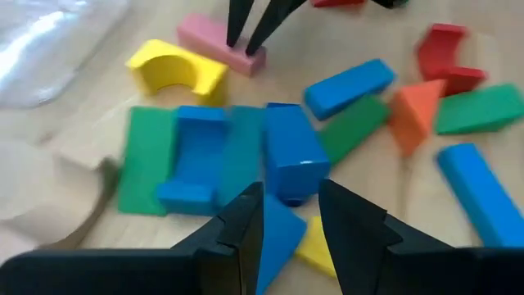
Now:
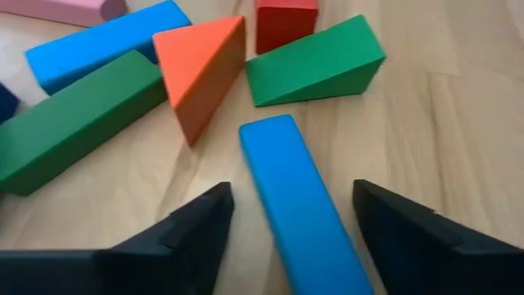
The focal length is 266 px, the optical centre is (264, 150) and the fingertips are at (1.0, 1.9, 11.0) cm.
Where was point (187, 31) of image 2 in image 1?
[421, 90]
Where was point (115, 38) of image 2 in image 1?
[354, 85]
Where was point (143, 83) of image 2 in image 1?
[378, 116]
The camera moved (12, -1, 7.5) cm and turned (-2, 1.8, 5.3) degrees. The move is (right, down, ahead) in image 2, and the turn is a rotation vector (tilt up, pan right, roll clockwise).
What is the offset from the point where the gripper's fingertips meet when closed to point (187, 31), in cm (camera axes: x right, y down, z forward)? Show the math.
Match in image 1: (421, 90)
Lens distortion: small
With the camera's turn undone = (421, 90) rotated by (2, -1.8, -5.3) degrees = (405, 68)
Shift in x = 405 - 187 = 218 px
Pixels from centre = 405 - 264 = 141 px
Depth = (focal length * move right - pixels from centre * move ahead) / shift = (266 * 12 - 141 * 7.5) / 218 = (3192 - 1057.5) / 218 = 2134.5 / 218 = 9.8 cm
Right of the camera = (x - centre x) * depth / focal length = (187 - 264) * 9.8 / 266 = -2.8 cm
Down from the camera = (y - centre y) * depth / focal length = (31 - 150) * 9.8 / 266 = -4.4 cm
From the fingertips = (right, down, depth) - fingertips = (-2.8, -4.4, 9.8) - (1.0, 1.9, 11.0) = (-3.8, -6.3, -1.2) cm
Between the fingers? no
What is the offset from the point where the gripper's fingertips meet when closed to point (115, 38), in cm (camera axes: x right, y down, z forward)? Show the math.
Match in image 1: (354, 85)
Lens distortion: small
With the camera's turn undone = (354, 85) rotated by (2, -1.8, -5.3) degrees = (339, 68)
Shift in x = 339 - 115 = 224 px
Pixels from centre = 339 - 264 = 75 px
Depth = (focal length * move right - pixels from centre * move ahead) / shift = (266 * 12 - 75 * 7.5) / 224 = (3192 - 562.5) / 224 = 2629.5 / 224 = 11.7 cm
Right of the camera = (x - centre x) * depth / focal length = (115 - 264) * 11.7 / 266 = -6.6 cm
Down from the camera = (y - centre y) * depth / focal length = (38 - 150) * 11.7 / 266 = -4.9 cm
From the fingertips = (right, down, depth) - fingertips = (-6.6, -4.9, 11.7) - (1.0, 1.9, 11.0) = (-7.6, -6.8, 0.7) cm
Between the fingers? no
